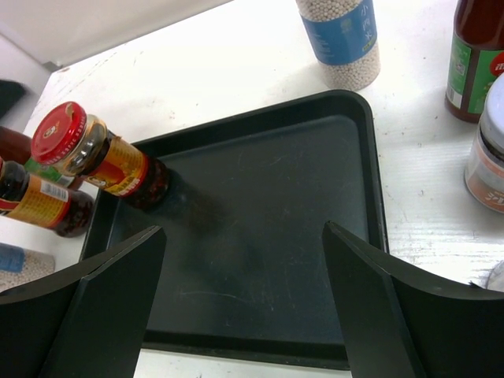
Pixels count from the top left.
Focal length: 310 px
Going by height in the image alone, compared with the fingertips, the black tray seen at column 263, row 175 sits higher.
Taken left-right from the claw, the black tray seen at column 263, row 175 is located 0.016 m to the right.
